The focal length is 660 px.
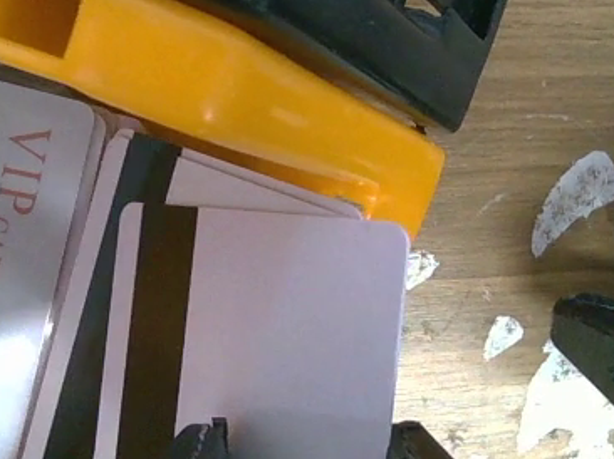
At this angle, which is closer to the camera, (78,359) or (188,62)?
(188,62)

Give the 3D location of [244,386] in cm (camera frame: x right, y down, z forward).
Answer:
(-0.9, 2.3, 9.7)

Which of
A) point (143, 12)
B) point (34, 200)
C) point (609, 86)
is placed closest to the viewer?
point (143, 12)

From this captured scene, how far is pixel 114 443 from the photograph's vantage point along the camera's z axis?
109mm

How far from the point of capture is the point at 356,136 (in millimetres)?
86

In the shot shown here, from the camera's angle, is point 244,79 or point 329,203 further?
point 329,203

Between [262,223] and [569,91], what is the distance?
8.5cm

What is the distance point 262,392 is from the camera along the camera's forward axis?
0.315ft

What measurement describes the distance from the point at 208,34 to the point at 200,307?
5.2 cm

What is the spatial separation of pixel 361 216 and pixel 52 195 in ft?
0.181

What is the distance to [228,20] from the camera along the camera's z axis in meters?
0.061

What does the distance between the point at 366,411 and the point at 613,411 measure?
0.336ft

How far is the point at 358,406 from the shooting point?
0.090 metres

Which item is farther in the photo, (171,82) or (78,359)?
(78,359)

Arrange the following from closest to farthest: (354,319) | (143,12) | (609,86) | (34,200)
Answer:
(143,12)
(354,319)
(34,200)
(609,86)

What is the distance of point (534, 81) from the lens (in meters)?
0.142

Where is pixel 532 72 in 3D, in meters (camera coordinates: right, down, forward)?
(0.049, -0.034, 0.142)

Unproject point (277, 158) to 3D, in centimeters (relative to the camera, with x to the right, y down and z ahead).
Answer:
(-0.4, -0.9, 7.9)

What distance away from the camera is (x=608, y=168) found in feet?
0.491

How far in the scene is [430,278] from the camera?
0.149m

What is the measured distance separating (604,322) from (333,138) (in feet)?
0.242

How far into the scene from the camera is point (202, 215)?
102 millimetres

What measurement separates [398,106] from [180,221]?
0.127 feet
